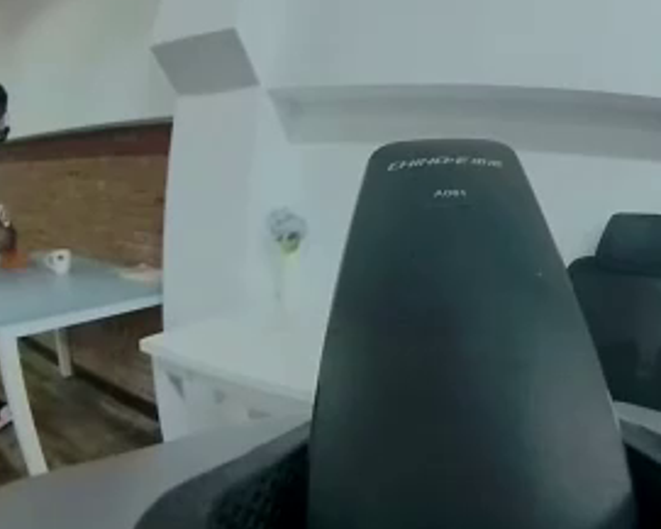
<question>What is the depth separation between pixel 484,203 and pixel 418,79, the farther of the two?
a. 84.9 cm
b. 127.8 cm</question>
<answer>a.</answer>
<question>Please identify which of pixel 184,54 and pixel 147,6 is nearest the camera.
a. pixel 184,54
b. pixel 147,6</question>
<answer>a.</answer>
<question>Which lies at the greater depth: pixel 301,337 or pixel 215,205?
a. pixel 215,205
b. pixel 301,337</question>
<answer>a.</answer>
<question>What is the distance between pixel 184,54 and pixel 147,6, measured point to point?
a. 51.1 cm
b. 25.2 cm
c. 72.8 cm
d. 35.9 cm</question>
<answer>c.</answer>
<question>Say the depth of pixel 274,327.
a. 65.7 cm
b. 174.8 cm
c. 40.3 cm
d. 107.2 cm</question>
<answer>d.</answer>
